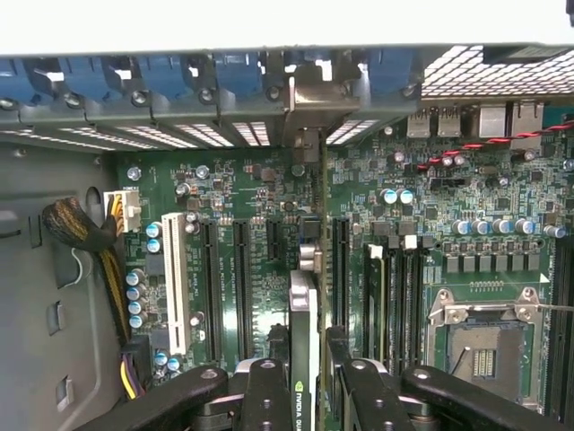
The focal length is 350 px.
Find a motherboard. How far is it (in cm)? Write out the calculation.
Location: (439, 251)
Endpoints: (127, 270), (552, 272)
Apparent span = √((552 - 127)² + (272 - 270)²) = 425 px
Physical span ≈ 27.4 cm
Distance from the camera = focal length × physical span / apparent span = 350 × 27.4 / 425 = 22.6 cm
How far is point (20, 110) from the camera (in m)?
0.107
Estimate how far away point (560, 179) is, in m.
0.222
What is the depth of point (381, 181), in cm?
22.0
